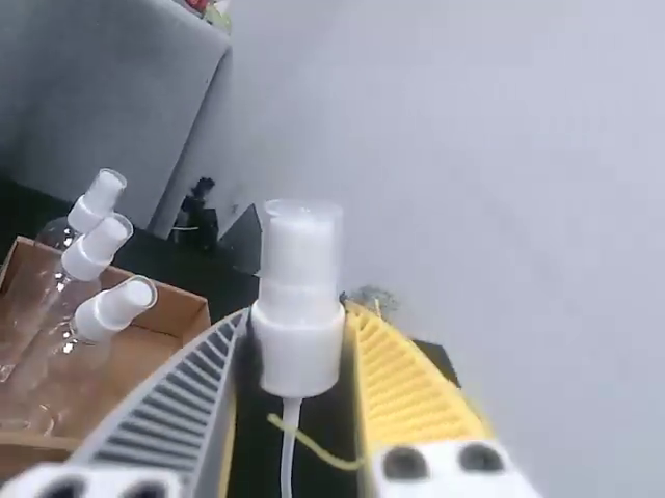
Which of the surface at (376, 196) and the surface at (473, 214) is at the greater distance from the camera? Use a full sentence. From the camera's viewpoint, the farther of the surface at (376, 196) and the surface at (473, 214) is the surface at (376, 196).
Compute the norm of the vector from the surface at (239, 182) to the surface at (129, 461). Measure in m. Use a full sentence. A string stretched from the surface at (239, 182) to the surface at (129, 461) would measure 1.720 m.
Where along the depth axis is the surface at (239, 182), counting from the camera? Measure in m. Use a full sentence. The estimated depth of the surface at (239, 182) from the camera is 1.755 m.
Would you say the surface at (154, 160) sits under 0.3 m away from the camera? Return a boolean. false
